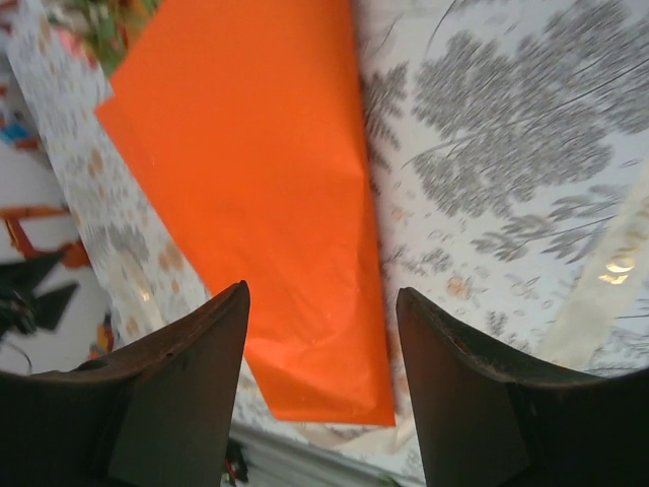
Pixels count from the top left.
**Question:** left/right distance from the fingertips to the bright orange paper cone
Use a full sentence.
**Answer:** Laterally, the bright orange paper cone lies away from the gripper tips by 6.9 cm to the left.

**Question:** How far to go forward till I'm level with the bright orange paper cone? Use a full sentence.
**Answer:** The approach depth from the fingertips to the bright orange paper cone is about 18.1 cm.

